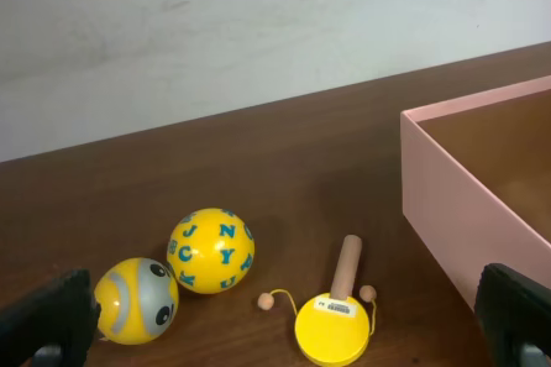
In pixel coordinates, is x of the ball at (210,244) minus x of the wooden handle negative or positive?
negative
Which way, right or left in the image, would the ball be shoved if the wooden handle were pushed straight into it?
left
